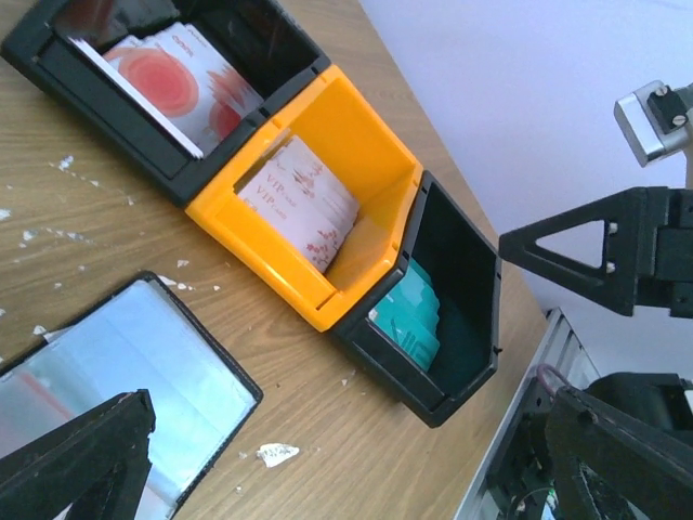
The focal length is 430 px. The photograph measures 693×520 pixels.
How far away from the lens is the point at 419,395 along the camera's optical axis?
0.317m

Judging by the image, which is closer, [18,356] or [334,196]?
[18,356]

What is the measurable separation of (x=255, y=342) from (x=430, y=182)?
0.208m

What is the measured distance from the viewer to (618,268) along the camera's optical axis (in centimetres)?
22.3

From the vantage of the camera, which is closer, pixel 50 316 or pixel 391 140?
pixel 50 316

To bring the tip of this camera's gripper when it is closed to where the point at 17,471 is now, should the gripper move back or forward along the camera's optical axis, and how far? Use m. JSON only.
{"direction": "back", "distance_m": 0.033}

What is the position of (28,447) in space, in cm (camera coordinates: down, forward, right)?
(3.0, 6.9, -5.2)

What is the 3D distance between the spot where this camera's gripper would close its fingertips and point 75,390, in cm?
16.1

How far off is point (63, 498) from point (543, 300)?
2.417ft

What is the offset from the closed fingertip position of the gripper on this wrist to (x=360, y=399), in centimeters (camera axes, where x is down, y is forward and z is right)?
(6.8, 22.8, 1.1)

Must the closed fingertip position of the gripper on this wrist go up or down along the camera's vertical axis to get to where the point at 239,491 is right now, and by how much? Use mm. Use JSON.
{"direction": "down", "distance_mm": 92}

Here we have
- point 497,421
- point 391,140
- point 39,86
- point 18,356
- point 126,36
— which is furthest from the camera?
point 497,421

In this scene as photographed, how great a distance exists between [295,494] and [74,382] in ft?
0.462

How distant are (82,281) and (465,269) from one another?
33.3 cm

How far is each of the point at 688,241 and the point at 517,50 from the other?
0.506 meters

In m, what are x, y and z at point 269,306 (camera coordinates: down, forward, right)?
(0.029, 0.301, -0.054)

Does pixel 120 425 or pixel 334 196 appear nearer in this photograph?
pixel 120 425

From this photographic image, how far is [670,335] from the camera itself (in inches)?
24.13

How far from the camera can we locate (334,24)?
575 millimetres

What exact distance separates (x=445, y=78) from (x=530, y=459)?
556mm

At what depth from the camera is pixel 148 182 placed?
0.907ft

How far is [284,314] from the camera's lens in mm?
307

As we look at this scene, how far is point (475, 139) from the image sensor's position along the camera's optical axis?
67.7cm

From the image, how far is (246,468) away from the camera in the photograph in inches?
9.53

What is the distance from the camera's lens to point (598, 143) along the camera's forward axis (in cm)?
58.8

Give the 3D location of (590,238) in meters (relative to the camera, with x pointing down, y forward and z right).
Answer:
(-0.038, 0.622, 0.363)

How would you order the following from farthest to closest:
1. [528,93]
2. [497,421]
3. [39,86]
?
1. [528,93]
2. [497,421]
3. [39,86]
